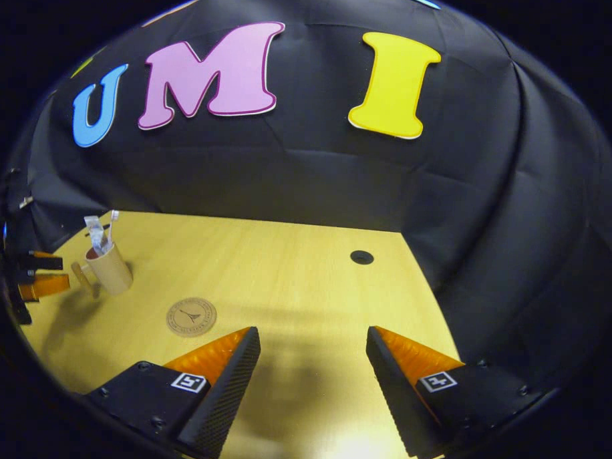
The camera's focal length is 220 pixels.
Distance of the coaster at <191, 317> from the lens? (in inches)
approx. 11.7 inches
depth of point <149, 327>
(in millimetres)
approx. 257 millimetres
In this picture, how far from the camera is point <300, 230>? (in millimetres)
approx. 569 millimetres
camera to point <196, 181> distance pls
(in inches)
approx. 20.5 inches
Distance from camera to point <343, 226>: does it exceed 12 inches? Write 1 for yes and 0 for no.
1
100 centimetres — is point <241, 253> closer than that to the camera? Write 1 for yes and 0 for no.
1
